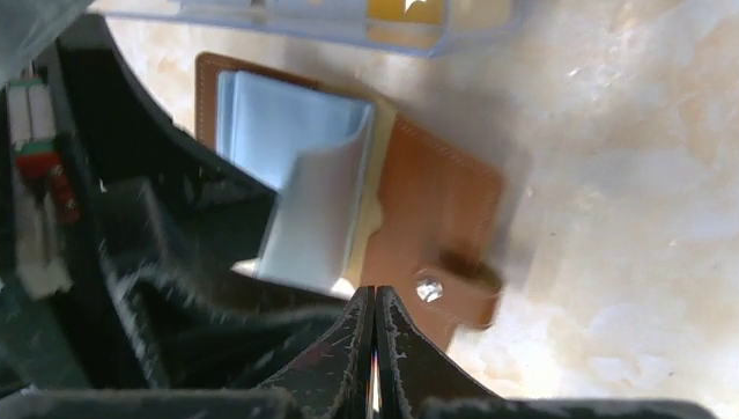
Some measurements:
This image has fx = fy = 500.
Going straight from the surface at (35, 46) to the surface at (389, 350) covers 3 inches.
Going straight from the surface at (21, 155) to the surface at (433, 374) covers 4 inches.
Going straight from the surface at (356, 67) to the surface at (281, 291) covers 5 inches.
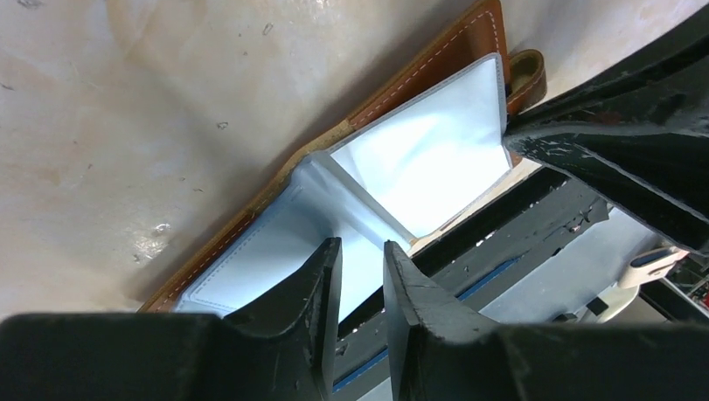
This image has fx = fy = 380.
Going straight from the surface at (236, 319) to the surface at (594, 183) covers 6 inches.
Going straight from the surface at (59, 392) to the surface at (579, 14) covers 8 inches.
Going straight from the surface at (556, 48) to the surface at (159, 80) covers 6 inches.
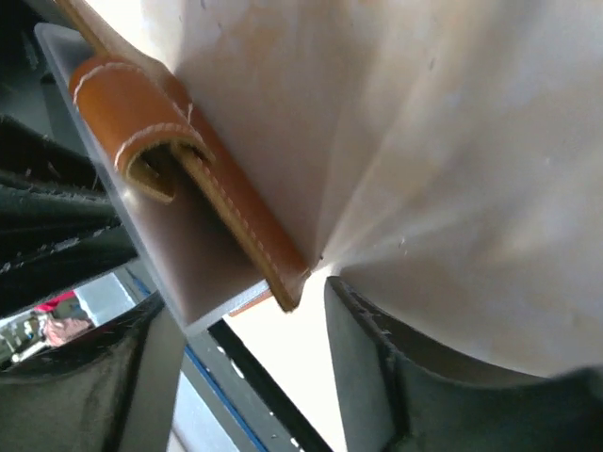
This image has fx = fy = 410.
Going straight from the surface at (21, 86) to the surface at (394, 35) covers 5 inches.
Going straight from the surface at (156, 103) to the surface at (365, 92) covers 2 inches.
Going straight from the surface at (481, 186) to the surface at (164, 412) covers 4 inches.
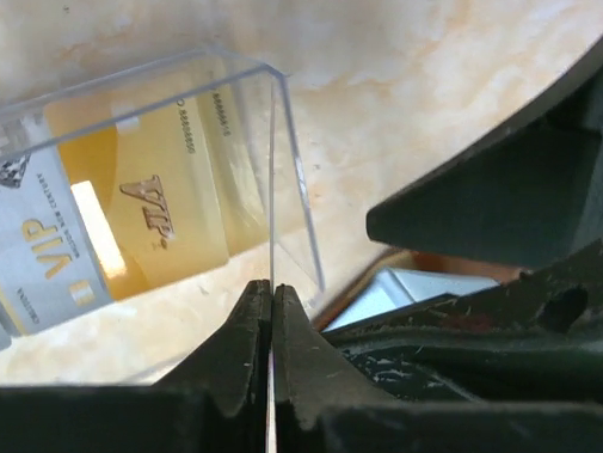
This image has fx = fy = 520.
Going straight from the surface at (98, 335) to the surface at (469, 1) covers 9 inches.
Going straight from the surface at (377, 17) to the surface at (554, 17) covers 4 inches.
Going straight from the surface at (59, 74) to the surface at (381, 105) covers 6 inches.
